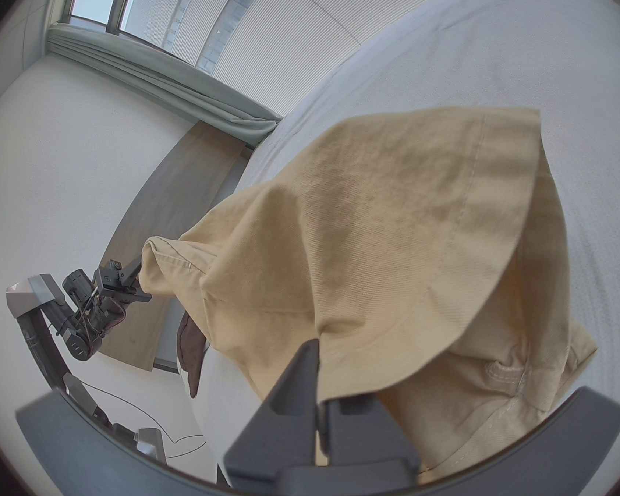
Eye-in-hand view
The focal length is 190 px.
Query: Is it the spot at pixel (209, 324) or the spot at pixel (314, 133) that's closer to the camera?
A. the spot at pixel (209, 324) B. the spot at pixel (314, 133)
Result: A
Query: Given the spot at pixel (217, 96) and the spot at pixel (212, 133), return the one farther from the camera.
A. the spot at pixel (217, 96) B. the spot at pixel (212, 133)
Result: B
Query: how far apart the spot at pixel (228, 406) and the spot at pixel (199, 162)
A. 97 inches B. 69 inches C. 49 inches D. 35 inches
Result: C
Query: How far is the spot at pixel (199, 162) from where the picture was taken?
A. 41 inches B. 26 inches
Result: A
Query: Range to the spot at pixel (228, 406)?
A. 4 inches B. 9 inches C. 2 inches D. 1 inch
Result: B
Query: I'd like the distance from the camera to the spot at pixel (244, 78).
A. 17 inches B. 35 inches C. 8 inches
Result: B
Query: Between the spot at pixel (314, 133) and the spot at pixel (217, 96), what's the distance?
A. 40 inches B. 26 inches
Result: A
Query: Between the spot at pixel (244, 78) and the spot at pixel (209, 324), what's the distance?
A. 107 inches B. 54 inches
Result: B
